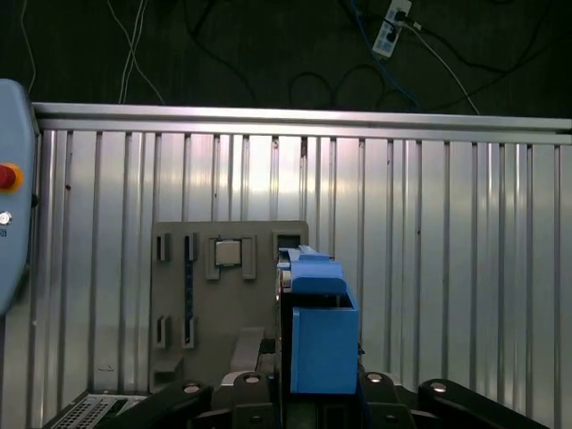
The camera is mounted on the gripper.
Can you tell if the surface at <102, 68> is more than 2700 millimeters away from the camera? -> No.
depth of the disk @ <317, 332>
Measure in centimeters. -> About 11.3 centimeters.
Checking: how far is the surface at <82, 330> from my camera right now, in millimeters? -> About 471 millimeters.
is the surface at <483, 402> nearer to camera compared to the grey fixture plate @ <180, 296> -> Yes.
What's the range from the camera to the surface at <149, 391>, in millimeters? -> About 469 millimeters.
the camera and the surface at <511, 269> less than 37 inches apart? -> Yes.
